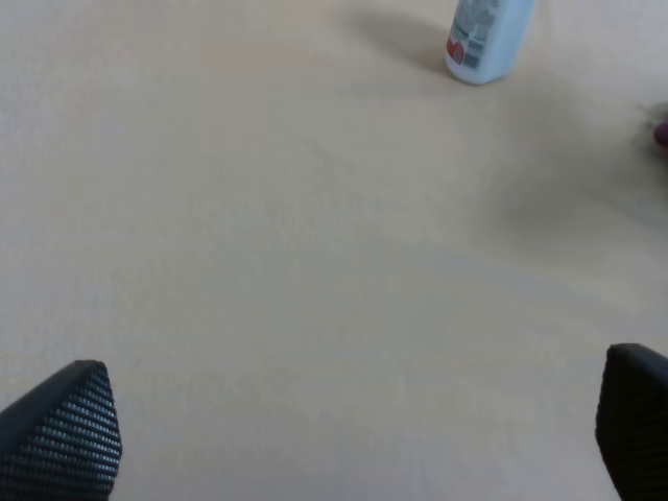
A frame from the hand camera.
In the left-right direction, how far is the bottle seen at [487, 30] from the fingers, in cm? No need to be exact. right 12 cm
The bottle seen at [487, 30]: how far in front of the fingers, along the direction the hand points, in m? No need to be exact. approx. 0.42 m
